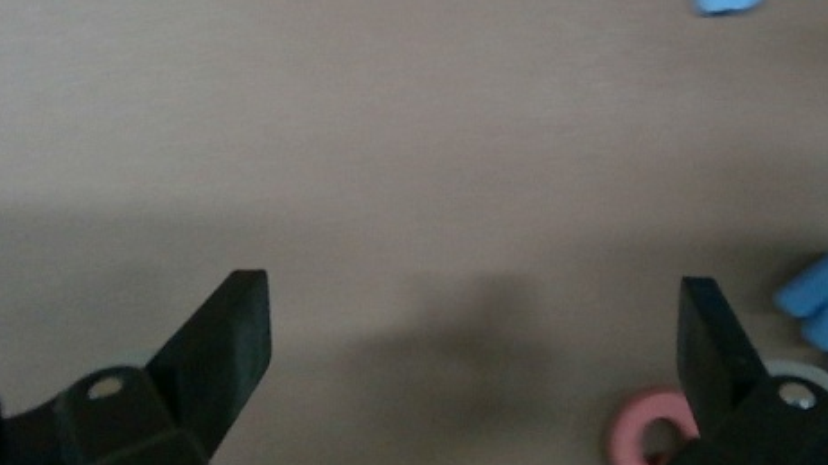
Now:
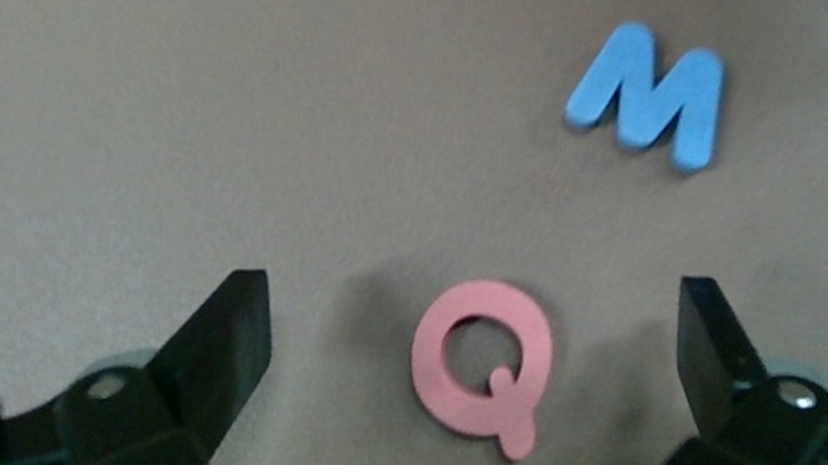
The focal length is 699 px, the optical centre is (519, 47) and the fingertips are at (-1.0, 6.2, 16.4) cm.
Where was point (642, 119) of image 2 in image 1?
out of view
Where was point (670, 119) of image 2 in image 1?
out of view
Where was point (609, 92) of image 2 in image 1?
[820, 302]
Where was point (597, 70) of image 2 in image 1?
[816, 281]
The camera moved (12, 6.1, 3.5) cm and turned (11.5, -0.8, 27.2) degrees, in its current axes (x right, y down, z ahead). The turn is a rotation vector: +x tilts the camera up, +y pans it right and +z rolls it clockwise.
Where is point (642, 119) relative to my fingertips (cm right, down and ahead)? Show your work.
Match in image 1: out of view, so can't triangulate
Depth by eye ≈ 17.8 cm
Right of the camera = (x − centre x) × depth / focal length = (642 − 519) × 17.8 / 699 = 3.1 cm
Down from the camera = (y − centre y) × depth / focal length = (119 − 47) × 17.8 / 699 = 1.8 cm
Offset = (right, down, depth) − fingertips = (3.1, 1.8, 17.8) − (-1.0, 6.2, 16.4) = (4.1, -4.4, 1.4) cm
If I closed now, would that point be between the fingertips? no
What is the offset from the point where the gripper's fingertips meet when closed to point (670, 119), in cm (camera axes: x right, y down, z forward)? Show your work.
Match in image 1: out of view, so can't triangulate
Depth by eye ≈ 17.8 cm
Right of the camera = (x − centre x) × depth / focal length = (670 − 519) × 17.8 / 699 = 3.8 cm
Down from the camera = (y − centre y) × depth / focal length = (119 − 47) × 17.8 / 699 = 1.8 cm
Offset = (right, down, depth) − fingertips = (3.8, 1.8, 17.8) − (-1.0, 6.2, 16.4) = (4.8, -4.4, 1.4) cm
If I closed now, would that point be between the fingertips? no
